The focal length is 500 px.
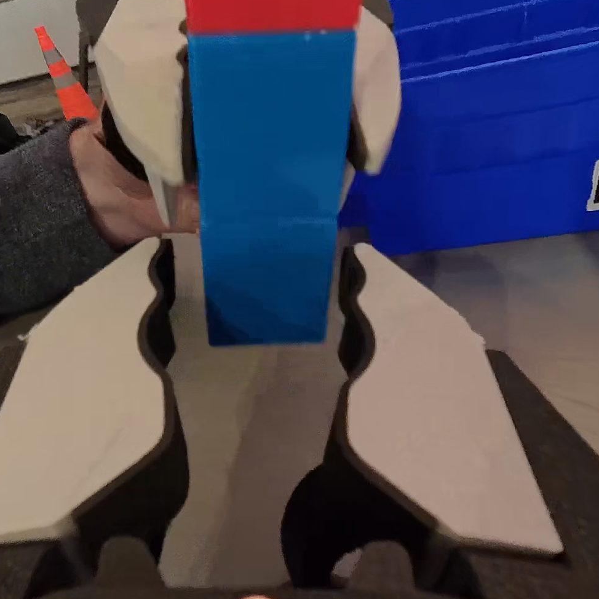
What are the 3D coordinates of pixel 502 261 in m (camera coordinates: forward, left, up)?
(0.279, -0.107, 0.021)

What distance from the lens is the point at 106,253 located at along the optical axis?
294mm

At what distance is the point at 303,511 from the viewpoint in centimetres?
18.7

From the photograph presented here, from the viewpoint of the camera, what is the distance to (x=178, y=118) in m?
0.104

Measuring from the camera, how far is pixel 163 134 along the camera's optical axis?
104 millimetres

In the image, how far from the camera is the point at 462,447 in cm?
7.6

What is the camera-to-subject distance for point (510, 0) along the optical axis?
379mm

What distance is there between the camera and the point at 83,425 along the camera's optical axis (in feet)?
0.237

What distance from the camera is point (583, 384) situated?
211mm

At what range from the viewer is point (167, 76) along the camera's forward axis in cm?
10.9
